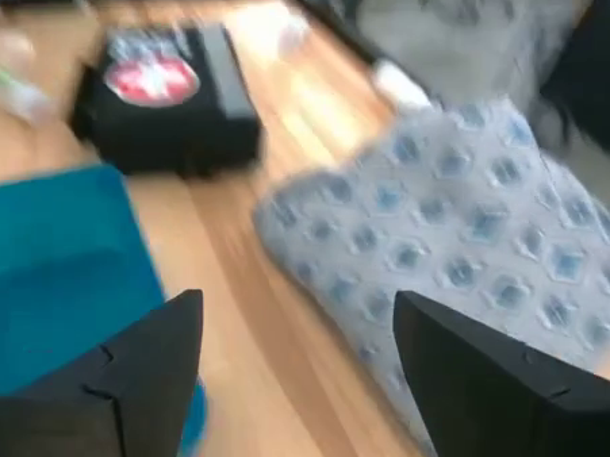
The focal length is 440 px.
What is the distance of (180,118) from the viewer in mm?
322

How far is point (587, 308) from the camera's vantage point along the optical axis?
0.24 m

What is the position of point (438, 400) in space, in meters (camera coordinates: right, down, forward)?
(0.026, 0.034, 0.089)

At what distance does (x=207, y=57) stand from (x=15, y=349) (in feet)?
0.89

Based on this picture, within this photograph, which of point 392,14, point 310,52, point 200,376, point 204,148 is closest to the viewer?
point 200,376

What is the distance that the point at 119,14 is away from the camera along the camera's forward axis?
0.56 meters

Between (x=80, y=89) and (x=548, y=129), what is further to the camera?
(x=548, y=129)

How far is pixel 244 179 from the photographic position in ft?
1.23

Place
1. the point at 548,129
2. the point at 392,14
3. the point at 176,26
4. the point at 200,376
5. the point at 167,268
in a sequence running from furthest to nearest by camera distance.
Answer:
1. the point at 392,14
2. the point at 548,129
3. the point at 176,26
4. the point at 167,268
5. the point at 200,376

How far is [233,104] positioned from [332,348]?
0.640ft

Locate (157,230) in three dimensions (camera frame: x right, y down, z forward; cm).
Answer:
(-11.1, 0.2, 32.1)

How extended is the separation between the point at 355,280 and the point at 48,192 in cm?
19.3

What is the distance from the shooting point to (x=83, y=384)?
57mm

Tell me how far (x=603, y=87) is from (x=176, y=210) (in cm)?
236.0

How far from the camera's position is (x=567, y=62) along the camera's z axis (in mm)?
2234

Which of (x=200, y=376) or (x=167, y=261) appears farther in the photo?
(x=167, y=261)

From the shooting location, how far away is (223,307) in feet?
0.94

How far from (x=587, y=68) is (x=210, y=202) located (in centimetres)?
238.2

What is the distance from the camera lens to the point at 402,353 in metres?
0.10

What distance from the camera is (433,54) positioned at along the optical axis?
261.7 cm

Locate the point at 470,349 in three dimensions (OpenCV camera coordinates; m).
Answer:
(0.028, 0.021, 0.078)

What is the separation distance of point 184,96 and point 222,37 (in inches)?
4.61

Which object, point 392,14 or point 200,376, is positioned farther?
point 392,14
